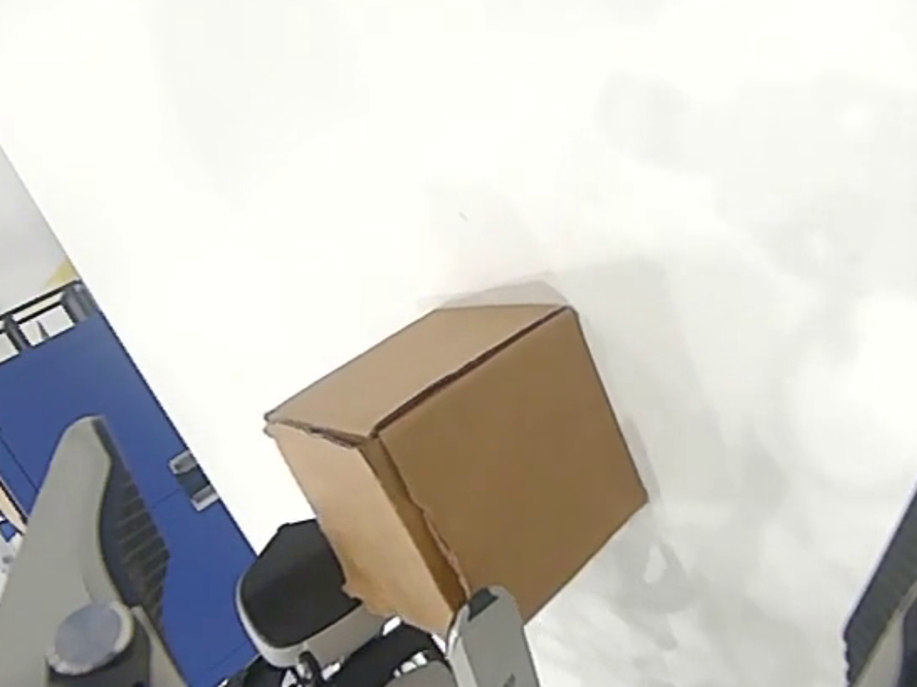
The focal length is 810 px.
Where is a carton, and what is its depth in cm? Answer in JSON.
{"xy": [472, 466], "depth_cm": 24.0}
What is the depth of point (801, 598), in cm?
25.2
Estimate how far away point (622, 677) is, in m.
0.356
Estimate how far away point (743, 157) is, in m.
0.190
